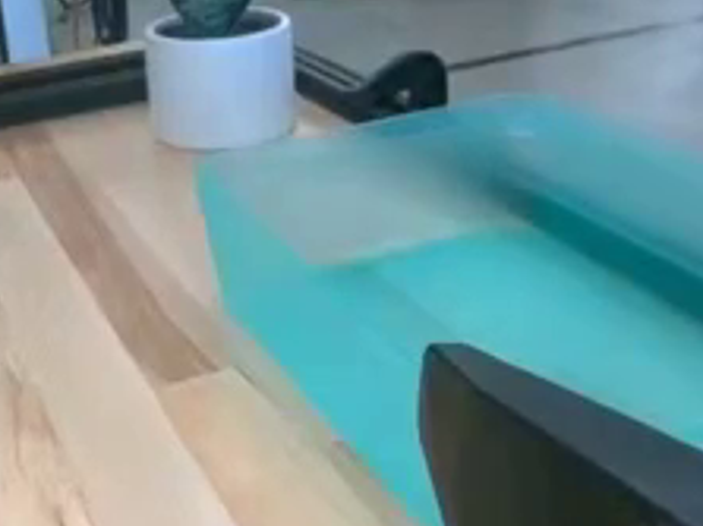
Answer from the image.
Which is closer to where the photo was taken from, the spot at pixel 392,366 or the spot at pixel 127,218?
=> The spot at pixel 392,366 sits closer.
How far does the spot at pixel 569,319 lie from the point of view of this shot in centimeters?
=> It's 47.3 centimeters away.
Give me the range from the camera to the spot at pixel 143,467. [centimeters]
=> It's roughly 37.6 centimeters from the lens.
What distance is the spot at pixel 685,17 from the camera at in centimeters?
=> The camera is 433.7 centimeters from the spot at pixel 685,17.
For the spot at pixel 373,23 and the spot at pixel 398,266, which is farther from the camera?
=> The more distant is the spot at pixel 373,23.
If you stretched a string from the spot at pixel 392,366 straight to the spot at pixel 569,319, how long would it be in centimeters?
=> Somewhere around 14.6 centimeters.
